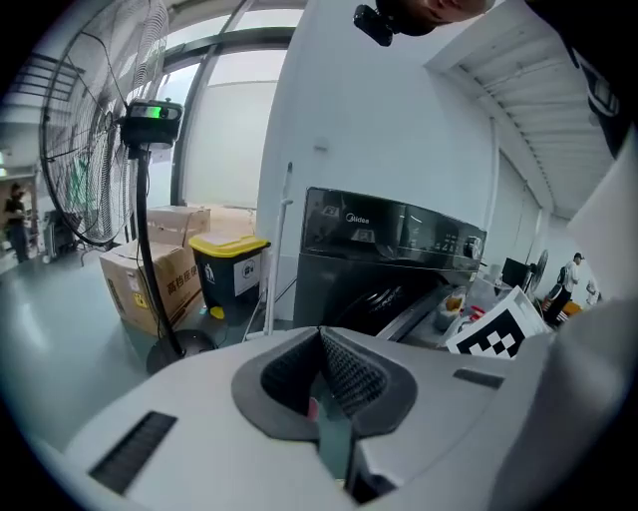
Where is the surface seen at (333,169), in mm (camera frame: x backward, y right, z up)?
(-1012, 102, 613)

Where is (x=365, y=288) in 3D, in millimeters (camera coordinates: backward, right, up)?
(-349, 110, -85)

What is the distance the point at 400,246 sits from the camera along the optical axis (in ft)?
1.052

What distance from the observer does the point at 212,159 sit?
3.825 feet

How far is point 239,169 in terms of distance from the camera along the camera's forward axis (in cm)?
122.1

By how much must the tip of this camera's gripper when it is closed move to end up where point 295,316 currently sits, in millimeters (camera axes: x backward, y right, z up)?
(-275, -72, -117)

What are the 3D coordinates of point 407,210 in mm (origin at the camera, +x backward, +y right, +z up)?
(-302, 195, 97)

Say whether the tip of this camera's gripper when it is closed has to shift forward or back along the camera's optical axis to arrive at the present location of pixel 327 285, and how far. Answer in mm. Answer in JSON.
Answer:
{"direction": "forward", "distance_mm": 238}

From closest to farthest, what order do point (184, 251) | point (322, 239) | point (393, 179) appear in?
point (322, 239) → point (184, 251) → point (393, 179)

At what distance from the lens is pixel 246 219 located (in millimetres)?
1374

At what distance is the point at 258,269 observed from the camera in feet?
3.446

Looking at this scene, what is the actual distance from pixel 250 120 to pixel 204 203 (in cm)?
93.5

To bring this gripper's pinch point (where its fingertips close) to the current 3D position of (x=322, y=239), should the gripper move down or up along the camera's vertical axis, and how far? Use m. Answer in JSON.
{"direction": "up", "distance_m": 0.084}

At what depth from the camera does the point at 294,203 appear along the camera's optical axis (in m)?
1.055

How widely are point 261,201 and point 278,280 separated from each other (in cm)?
58.0

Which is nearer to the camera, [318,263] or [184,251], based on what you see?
[318,263]

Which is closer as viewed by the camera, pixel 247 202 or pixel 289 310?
pixel 289 310

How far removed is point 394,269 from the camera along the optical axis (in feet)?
1.102

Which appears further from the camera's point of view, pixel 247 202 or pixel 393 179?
pixel 247 202

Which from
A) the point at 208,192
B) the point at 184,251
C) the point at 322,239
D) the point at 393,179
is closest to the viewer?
the point at 322,239

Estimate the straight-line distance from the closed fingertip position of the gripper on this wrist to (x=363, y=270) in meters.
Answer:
0.244

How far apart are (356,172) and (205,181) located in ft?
4.708

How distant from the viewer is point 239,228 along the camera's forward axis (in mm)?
1400

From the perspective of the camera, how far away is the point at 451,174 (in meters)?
1.092

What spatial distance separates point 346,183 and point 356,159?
202 millimetres

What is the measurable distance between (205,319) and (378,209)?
131.3cm

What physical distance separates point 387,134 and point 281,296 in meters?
1.503
